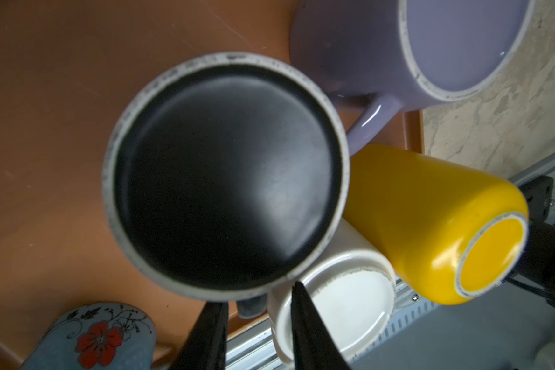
Which direction, right or left as seen by the camera, moves the blue floral mug located at (x=104, y=334) horizontally farther from the yellow mug located at (x=443, y=216)?
A. left B. right
-> A
If this photo were flipped left to right, which half would the yellow mug located at (x=443, y=216) appear in, left or right?
A. left B. right
-> A
After applying np.flipud to the image, which would appear higher, the yellow mug located at (x=443, y=216) or the blue floral mug located at (x=104, y=334)?
A. the blue floral mug B. the yellow mug
-> A
If you cropped inward from the right edge of this photo, which would be cut off first, the blue floral mug located at (x=104, y=334) or the purple mug located at (x=407, y=48)?
A. the purple mug B. the blue floral mug
-> A
